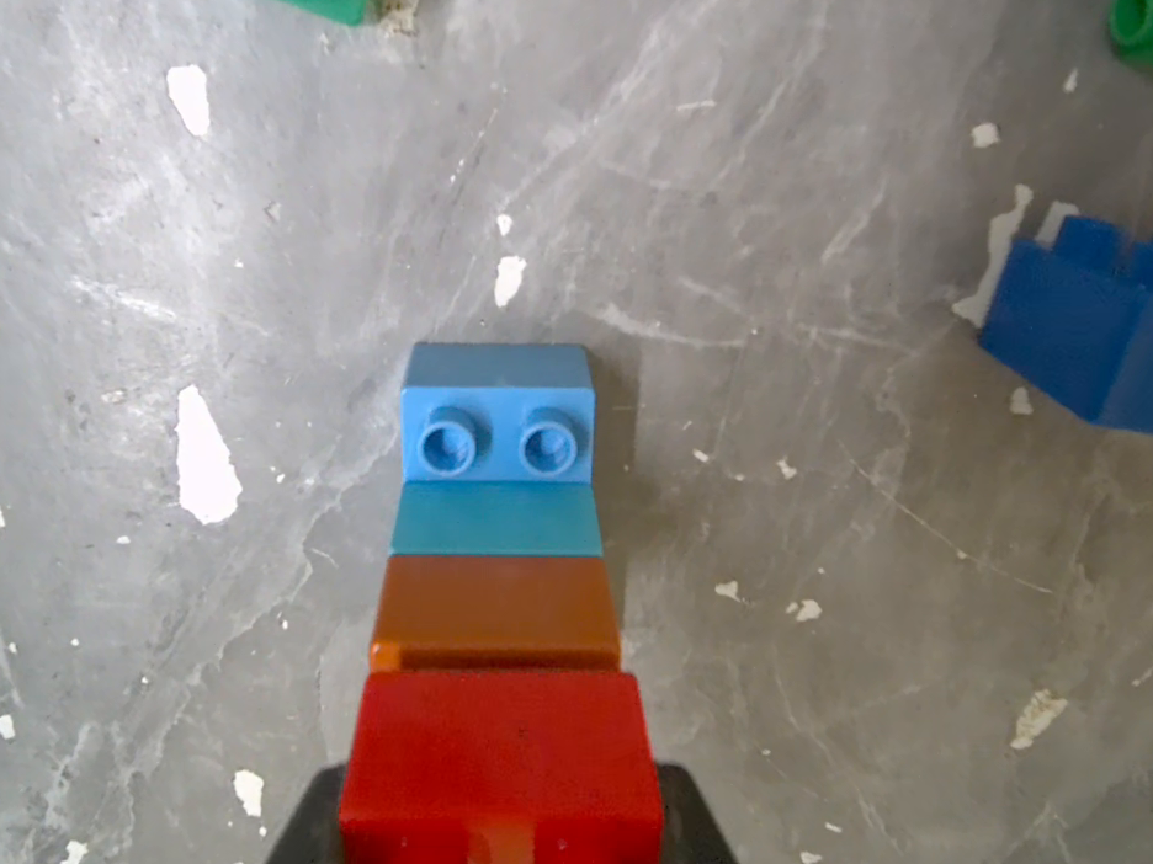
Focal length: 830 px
Prompt: Work out how long the blue square @ <497, 405> is. Measure in cm.
Response: 3.1

Prompt: How much is the width of the blue square @ <497, 405> in cm?
Response: 2.2

